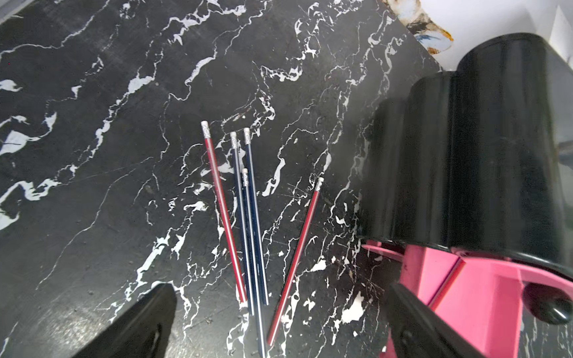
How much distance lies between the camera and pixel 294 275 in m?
0.269

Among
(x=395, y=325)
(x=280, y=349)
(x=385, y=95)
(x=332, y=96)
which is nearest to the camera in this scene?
(x=395, y=325)

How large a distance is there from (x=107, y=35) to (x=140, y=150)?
0.119 meters

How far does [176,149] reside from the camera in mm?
234

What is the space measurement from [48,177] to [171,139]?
0.103 metres

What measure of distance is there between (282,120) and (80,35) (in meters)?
0.223

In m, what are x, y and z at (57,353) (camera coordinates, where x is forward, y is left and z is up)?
(0.177, 0.182, -0.130)

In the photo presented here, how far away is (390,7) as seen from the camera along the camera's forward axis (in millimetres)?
443

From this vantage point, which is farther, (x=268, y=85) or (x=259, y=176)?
(x=268, y=85)

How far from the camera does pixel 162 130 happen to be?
0.230 metres

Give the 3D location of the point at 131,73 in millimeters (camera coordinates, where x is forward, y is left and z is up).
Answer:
(225, 163, 104)

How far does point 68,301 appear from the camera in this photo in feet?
0.602

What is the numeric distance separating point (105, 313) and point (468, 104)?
1.198 feet

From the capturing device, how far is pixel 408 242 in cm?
22.2

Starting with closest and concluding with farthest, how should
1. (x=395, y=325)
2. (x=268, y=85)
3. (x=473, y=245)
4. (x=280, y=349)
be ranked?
(x=395, y=325) → (x=473, y=245) → (x=280, y=349) → (x=268, y=85)

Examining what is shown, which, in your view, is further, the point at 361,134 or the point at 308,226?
the point at 361,134

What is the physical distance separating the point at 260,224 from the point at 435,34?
0.510m

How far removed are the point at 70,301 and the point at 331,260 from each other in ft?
0.853

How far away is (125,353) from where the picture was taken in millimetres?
67

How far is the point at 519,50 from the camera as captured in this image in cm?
19.3

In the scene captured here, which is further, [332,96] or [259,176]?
[332,96]

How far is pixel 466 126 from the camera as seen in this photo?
0.651 feet

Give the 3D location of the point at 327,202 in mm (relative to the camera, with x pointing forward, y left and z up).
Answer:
(302, -55, -29)
